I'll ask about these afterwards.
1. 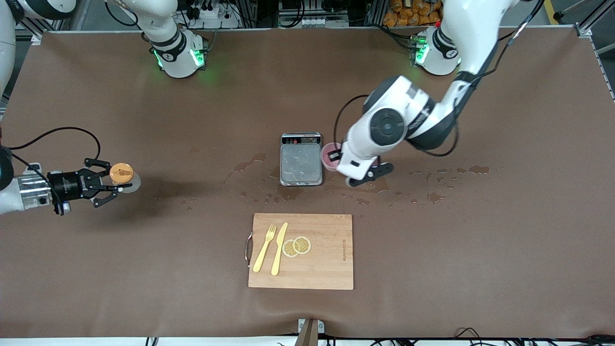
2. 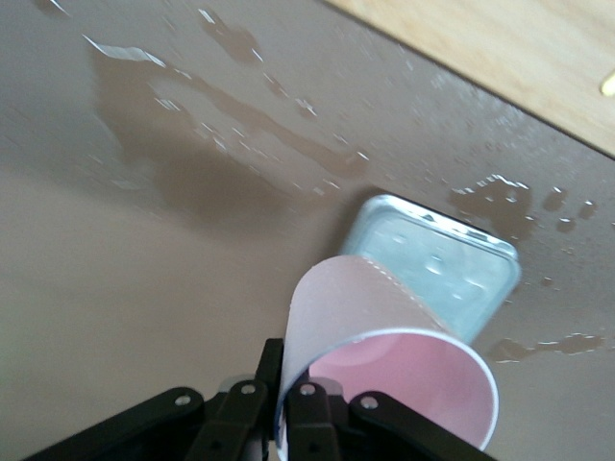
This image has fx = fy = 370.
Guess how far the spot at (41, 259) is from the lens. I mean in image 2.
The range from the camera to the spot at (41, 259) is 34.4 cm.

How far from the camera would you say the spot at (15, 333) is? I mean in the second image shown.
The z-distance from the camera to the spot at (15, 333) is 38.1 cm.

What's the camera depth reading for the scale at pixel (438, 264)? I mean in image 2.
The scale at pixel (438, 264) is at a depth of 30.7 cm.

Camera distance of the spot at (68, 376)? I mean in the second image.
The spot at (68, 376) appears at a camera distance of 40.8 cm.

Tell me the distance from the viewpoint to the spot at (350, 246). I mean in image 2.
The distance between the lens and the spot at (350, 246) is 31.2 cm.

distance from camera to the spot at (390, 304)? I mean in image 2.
From where the picture was taken, the spot at (390, 304) is about 13.1 cm away.

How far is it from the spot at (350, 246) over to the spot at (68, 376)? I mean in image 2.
The distance separating the spot at (350, 246) and the spot at (68, 376) is roughly 34.9 cm.

